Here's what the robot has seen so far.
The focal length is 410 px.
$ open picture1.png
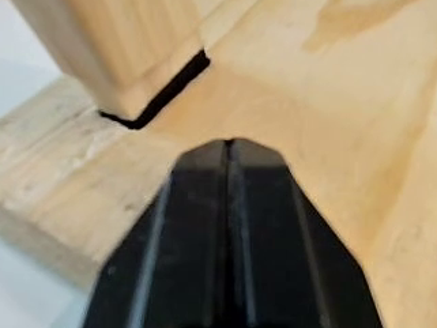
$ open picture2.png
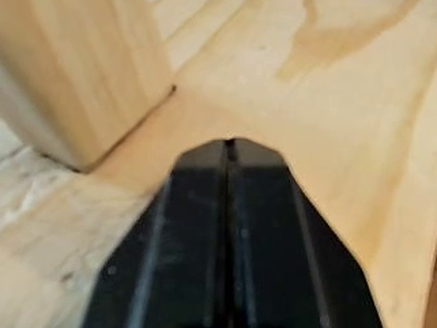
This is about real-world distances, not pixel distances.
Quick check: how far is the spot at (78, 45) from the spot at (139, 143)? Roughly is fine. 3 cm
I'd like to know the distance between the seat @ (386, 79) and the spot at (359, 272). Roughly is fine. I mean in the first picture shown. 9 cm
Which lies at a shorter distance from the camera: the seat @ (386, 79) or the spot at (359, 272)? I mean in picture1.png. the spot at (359, 272)
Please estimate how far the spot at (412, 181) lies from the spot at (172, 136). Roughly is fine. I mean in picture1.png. 6 cm
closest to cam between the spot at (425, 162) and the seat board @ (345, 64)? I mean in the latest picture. the spot at (425, 162)
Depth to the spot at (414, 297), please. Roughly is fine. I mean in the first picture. 9 cm
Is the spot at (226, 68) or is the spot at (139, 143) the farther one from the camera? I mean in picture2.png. the spot at (226, 68)
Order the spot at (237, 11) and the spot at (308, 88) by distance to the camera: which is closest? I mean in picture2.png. the spot at (308, 88)
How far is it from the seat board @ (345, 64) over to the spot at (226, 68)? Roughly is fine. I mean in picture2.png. 4 cm
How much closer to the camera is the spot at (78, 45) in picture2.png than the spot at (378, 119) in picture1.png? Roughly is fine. 4 cm
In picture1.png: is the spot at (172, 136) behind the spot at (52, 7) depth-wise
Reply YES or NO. YES
